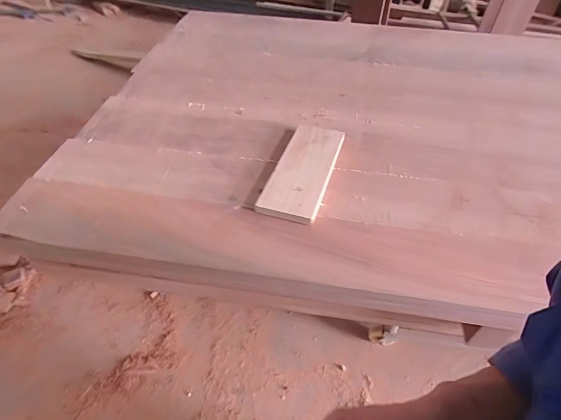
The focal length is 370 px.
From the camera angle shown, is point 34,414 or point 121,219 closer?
point 121,219

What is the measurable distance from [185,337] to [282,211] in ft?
3.47

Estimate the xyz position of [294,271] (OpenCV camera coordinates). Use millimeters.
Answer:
(23, 105, 627)

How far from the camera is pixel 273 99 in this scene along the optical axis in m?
1.02

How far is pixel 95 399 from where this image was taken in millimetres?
1342

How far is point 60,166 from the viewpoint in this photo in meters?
0.80

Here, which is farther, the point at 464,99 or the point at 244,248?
the point at 464,99

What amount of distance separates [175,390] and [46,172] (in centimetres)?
97.3

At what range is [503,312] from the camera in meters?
0.58

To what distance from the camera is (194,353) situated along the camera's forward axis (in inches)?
58.17

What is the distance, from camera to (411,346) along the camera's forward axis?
1451mm

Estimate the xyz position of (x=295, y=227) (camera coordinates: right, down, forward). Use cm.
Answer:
(2.8, 3.3, 69.6)

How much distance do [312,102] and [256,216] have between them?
0.45 meters

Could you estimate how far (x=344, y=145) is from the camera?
890 millimetres

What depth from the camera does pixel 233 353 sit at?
148.8 centimetres

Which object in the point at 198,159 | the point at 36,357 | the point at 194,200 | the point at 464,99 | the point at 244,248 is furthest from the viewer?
the point at 36,357

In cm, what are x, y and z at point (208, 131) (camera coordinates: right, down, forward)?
(-17.8, -19.5, 91.2)

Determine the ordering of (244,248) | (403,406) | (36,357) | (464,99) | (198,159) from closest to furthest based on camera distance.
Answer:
(403,406) → (244,248) → (198,159) → (464,99) → (36,357)

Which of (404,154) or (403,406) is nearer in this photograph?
(403,406)

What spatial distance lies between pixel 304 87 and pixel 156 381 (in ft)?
3.89

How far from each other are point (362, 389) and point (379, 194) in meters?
0.97

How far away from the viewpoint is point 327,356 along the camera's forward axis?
148.6 cm

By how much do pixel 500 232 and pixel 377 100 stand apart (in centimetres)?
53.4
